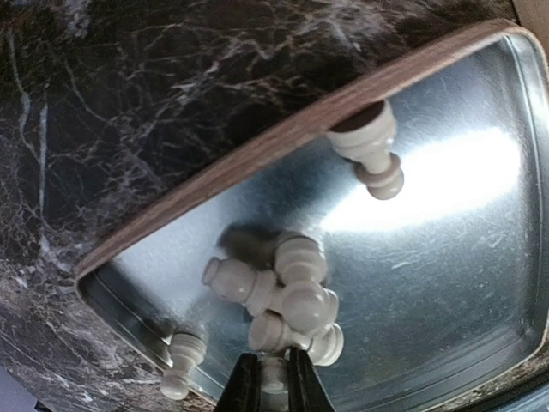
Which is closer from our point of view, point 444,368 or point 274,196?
point 274,196

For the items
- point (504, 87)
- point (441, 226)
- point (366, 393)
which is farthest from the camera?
point (366, 393)

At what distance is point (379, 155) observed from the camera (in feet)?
0.204

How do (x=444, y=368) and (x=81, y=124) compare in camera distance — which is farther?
(x=444, y=368)

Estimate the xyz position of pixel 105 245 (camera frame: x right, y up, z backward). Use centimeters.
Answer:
(-5.5, -1.3, -9.0)

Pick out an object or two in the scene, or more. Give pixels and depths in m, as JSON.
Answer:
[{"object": "metal tray", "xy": [446, 257], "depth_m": 0.090}]

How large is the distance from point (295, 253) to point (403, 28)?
0.070 meters

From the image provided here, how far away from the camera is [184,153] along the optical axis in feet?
0.265

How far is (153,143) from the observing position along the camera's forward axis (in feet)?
0.262

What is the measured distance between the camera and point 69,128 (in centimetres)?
7.8

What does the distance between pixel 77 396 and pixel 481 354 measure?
295mm

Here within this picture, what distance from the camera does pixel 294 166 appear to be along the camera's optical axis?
79 mm

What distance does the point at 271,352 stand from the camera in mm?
83

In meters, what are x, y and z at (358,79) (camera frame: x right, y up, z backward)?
(0.023, 0.032, -0.067)

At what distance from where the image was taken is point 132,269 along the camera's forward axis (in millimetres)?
101

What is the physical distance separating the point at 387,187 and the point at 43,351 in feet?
0.745

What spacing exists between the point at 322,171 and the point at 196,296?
64mm

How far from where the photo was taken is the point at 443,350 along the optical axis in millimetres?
116
